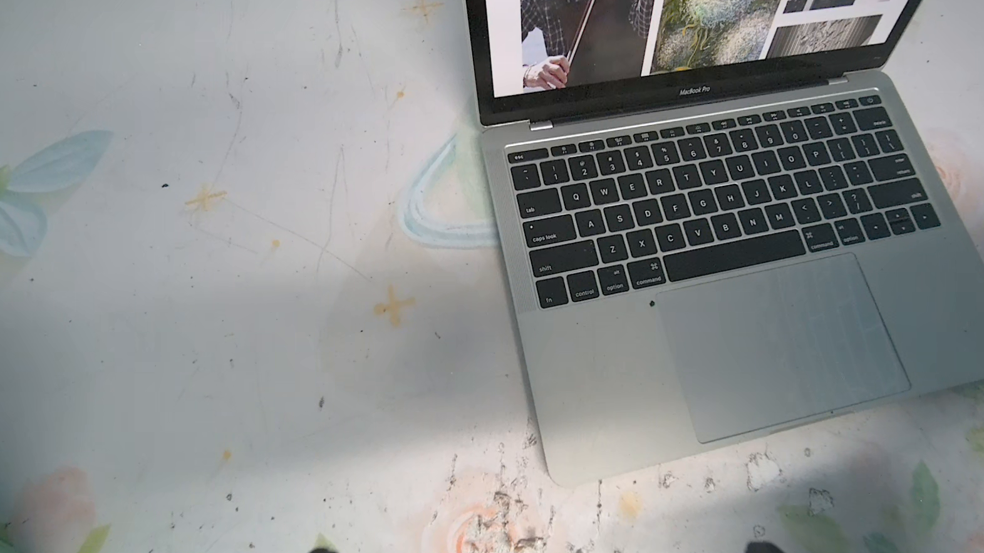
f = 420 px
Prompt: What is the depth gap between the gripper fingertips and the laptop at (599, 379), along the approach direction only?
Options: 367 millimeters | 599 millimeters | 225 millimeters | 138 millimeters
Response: 138 millimeters

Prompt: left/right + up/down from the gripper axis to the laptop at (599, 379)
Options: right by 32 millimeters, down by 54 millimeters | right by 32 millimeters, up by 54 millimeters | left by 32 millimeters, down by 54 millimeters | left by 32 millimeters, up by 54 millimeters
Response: right by 32 millimeters, down by 54 millimeters

